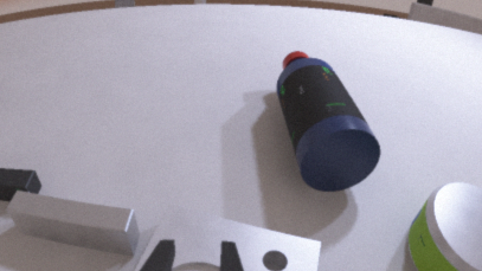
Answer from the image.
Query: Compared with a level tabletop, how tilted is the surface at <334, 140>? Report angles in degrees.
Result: 90°
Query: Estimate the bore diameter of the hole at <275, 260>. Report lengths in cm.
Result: 1.4 centimeters
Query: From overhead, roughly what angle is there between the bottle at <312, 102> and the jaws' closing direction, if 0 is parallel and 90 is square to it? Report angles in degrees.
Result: 87°
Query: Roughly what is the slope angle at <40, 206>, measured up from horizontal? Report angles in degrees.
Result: 0°
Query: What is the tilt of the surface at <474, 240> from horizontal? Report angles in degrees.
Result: 0°
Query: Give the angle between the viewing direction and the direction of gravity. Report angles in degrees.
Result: 52°
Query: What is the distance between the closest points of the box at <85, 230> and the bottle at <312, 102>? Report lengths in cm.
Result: 10.7 centimeters
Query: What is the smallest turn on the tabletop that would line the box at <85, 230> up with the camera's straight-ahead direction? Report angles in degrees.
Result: 88°
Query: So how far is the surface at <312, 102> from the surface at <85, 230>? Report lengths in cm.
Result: 16.7 centimeters
